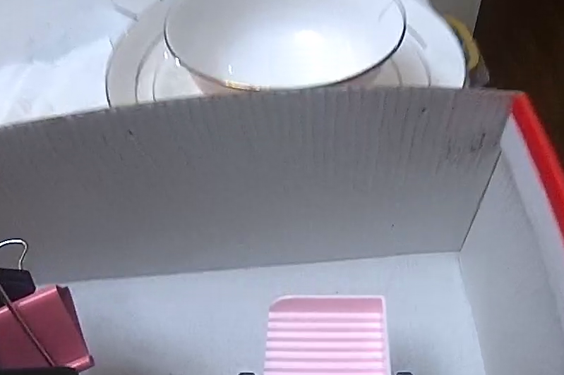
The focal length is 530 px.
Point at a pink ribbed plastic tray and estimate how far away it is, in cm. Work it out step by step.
Position in the image: (325, 348)
Endpoints: (264, 357), (389, 357)
Size in the image = 389 - 264 = 125 px
Physical size ≈ 3.8 cm
Depth = focal length * physical size / size in the image = 530 * 3.8 / 125 = 16.1 cm
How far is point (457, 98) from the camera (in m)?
0.179
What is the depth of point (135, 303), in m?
0.245
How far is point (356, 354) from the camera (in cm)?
15.8
